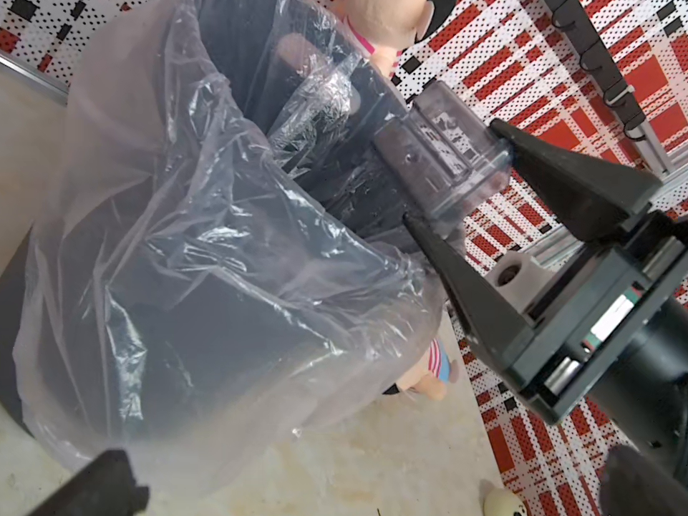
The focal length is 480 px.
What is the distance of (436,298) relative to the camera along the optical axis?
239mm

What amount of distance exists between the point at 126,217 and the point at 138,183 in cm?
1.4

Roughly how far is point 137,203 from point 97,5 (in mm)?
424

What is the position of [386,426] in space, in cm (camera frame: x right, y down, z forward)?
(5.6, 19.7, 64.3)

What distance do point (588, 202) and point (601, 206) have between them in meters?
0.016

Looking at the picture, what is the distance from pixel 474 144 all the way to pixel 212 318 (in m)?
0.140

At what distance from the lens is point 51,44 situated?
529 mm

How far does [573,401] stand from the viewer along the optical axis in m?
0.192

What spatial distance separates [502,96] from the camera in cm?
66.1

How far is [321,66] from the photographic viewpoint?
358 millimetres

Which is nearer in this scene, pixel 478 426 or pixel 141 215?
pixel 141 215

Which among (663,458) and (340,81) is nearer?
(663,458)

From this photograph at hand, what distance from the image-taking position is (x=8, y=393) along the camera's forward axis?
0.343 metres

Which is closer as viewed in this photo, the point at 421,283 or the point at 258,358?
the point at 258,358

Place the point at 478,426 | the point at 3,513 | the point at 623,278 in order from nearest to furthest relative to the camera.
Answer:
the point at 623,278 → the point at 3,513 → the point at 478,426

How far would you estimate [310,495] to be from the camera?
503mm

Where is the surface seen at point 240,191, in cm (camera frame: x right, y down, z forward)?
(-4.0, -2.5, 19.0)

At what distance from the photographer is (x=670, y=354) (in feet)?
0.626

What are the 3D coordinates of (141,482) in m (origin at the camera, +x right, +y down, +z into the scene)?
(-0.092, 0.095, 0.239)

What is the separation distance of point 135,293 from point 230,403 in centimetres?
5.9

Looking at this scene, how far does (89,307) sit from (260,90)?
20.2 cm

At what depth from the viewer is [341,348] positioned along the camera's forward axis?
0.217 m

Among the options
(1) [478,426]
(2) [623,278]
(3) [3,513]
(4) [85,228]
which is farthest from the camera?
(1) [478,426]
